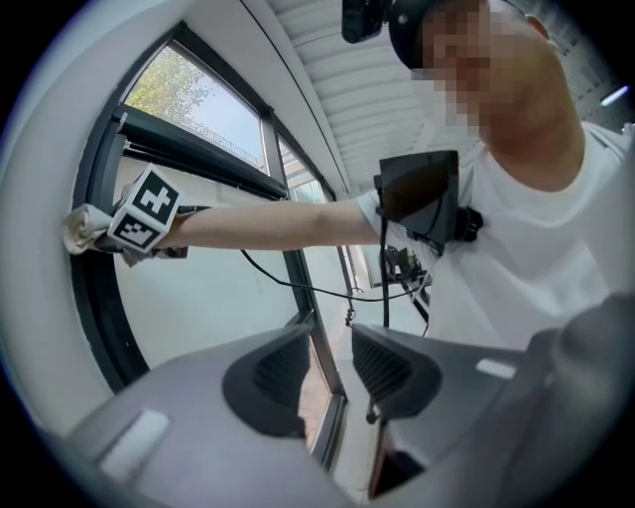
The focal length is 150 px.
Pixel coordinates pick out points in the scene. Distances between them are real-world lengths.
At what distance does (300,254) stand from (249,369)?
0.829 m

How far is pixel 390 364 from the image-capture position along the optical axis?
0.213 ft

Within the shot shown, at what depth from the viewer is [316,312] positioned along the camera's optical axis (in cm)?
85.7

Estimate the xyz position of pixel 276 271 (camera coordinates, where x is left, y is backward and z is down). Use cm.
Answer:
(23.2, -75.8, 10.9)

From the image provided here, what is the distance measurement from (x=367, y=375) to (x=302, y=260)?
804 mm

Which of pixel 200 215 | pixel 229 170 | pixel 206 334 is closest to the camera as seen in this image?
pixel 200 215

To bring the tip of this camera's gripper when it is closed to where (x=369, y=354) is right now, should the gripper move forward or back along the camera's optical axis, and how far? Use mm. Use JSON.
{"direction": "back", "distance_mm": 24}

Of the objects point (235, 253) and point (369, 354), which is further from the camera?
point (235, 253)

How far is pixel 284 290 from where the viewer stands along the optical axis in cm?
79.6

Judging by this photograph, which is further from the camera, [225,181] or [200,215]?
[225,181]

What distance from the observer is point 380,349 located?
7.4 cm

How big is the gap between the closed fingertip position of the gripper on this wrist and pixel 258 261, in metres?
0.615

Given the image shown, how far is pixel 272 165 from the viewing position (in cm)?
88.6

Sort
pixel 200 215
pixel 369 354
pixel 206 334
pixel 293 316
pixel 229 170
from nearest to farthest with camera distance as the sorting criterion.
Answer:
pixel 369 354
pixel 200 215
pixel 206 334
pixel 229 170
pixel 293 316

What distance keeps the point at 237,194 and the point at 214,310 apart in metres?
0.483

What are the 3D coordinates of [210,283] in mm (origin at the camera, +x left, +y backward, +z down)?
(359, -419, 107)

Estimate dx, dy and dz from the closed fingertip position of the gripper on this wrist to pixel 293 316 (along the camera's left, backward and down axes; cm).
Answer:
(16.5, -69.4, 32.0)

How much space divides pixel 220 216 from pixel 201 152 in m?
0.407

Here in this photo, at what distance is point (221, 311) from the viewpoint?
43.5cm

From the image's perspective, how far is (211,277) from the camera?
0.426m

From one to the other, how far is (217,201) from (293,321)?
0.666 meters

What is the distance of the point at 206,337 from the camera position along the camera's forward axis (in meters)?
0.352

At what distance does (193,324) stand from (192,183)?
0.460 meters

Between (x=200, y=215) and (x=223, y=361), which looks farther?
(x=200, y=215)

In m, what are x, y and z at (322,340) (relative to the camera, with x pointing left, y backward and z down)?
(-0.013, -0.834, 0.554)

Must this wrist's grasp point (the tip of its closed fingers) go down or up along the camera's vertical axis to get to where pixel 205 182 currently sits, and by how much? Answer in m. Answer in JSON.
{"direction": "up", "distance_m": 0.309}

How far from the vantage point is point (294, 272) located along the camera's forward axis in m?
0.853
